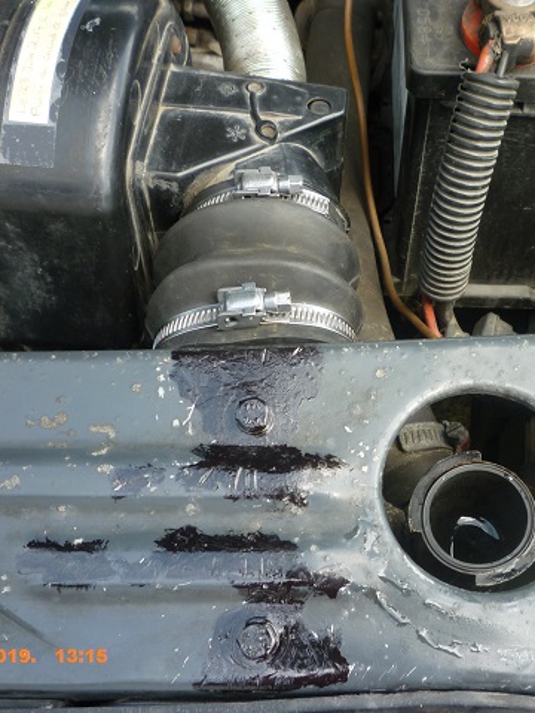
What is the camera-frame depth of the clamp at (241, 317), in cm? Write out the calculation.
Edges: (152, 338), (356, 331)
Actual size across the line of sight ≈ 9.1 cm
Size in the image = √((356 − 152)² + (338 − 331)²) = 204 px
Focal length ≈ 800 px
Distance from the camera = focal length × actual size / size in the image = 800 × 9.1 / 204 = 35.7 cm
